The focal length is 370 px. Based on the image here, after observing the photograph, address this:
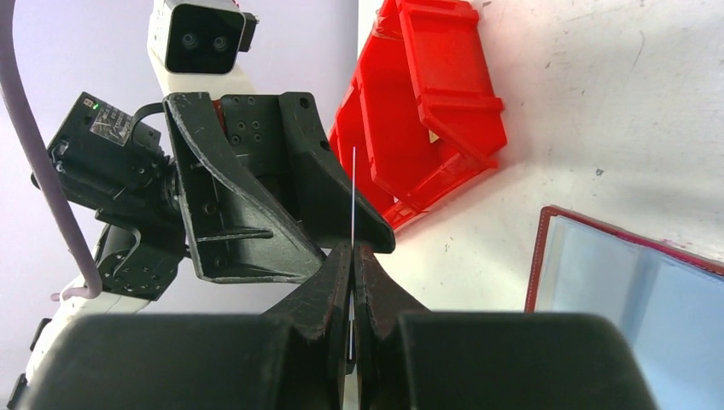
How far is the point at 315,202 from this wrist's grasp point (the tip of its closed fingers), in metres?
0.078

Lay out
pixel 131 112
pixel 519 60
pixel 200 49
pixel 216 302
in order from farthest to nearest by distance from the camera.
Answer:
pixel 216 302
pixel 131 112
pixel 519 60
pixel 200 49

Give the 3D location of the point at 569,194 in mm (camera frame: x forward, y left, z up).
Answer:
(247, -142, 7)

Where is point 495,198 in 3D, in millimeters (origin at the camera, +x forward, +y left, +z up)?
(322, -119, 5)

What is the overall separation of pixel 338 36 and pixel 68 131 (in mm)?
584

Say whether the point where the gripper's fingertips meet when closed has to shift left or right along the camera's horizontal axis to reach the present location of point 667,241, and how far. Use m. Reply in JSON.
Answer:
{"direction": "right", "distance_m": 0.163}

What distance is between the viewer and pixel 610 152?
21.7 cm

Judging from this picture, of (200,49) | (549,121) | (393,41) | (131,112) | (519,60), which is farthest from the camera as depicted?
(131,112)

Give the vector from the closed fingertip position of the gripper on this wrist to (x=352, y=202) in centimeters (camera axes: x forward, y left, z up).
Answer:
(5.3, 0.1, 2.0)

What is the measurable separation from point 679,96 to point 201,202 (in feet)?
0.814

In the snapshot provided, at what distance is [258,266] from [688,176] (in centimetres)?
21.8

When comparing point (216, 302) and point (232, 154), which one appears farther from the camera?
point (216, 302)

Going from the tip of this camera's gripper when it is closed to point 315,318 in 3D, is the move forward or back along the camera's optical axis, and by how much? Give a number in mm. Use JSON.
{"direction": "back", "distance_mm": 74}

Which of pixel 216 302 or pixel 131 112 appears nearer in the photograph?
pixel 131 112

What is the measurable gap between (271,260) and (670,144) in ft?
0.686

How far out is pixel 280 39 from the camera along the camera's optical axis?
0.687 meters

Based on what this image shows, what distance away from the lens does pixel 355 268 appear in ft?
0.369

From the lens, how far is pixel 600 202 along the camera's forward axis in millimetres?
226

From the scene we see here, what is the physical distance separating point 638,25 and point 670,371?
0.601ft

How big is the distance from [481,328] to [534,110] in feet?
0.922

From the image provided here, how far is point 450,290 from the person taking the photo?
402 millimetres

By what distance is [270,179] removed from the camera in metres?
0.227

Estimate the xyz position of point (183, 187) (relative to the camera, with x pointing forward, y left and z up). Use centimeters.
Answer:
(19.1, 9.1, 0.9)

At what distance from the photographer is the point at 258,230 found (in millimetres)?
182

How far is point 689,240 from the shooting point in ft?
0.592

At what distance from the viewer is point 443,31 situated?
313 millimetres

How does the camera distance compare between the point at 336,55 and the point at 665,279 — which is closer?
the point at 665,279
